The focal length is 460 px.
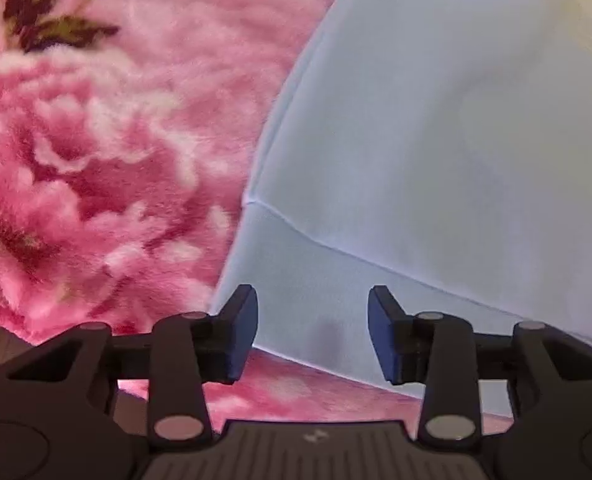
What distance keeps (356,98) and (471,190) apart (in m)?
0.075

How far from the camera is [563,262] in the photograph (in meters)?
0.234

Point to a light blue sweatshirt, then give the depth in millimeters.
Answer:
(509,134), 241 millimeters

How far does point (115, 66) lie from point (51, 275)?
0.099 metres

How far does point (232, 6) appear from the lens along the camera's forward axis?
8.52 inches

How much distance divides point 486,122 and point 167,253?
182mm

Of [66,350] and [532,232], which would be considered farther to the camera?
[532,232]

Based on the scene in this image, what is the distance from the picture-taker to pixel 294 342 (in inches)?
7.57

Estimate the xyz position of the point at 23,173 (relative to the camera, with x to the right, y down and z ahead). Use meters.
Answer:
(-0.119, -0.025, 0.175)

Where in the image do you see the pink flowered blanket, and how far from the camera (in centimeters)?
[43,160], 17.9 centimeters

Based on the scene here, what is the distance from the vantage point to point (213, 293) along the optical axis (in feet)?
0.629

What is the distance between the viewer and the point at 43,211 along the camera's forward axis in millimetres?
178

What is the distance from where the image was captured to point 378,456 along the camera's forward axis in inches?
2.34

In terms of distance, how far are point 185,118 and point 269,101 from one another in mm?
42

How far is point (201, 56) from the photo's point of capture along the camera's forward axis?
207 millimetres

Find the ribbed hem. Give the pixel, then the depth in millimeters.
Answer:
[312, 278], 198 millimeters

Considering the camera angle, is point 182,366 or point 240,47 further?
point 240,47

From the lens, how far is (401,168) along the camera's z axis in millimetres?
216

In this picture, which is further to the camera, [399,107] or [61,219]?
[399,107]

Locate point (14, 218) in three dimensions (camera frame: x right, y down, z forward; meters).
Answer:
(-0.123, -0.006, 0.175)
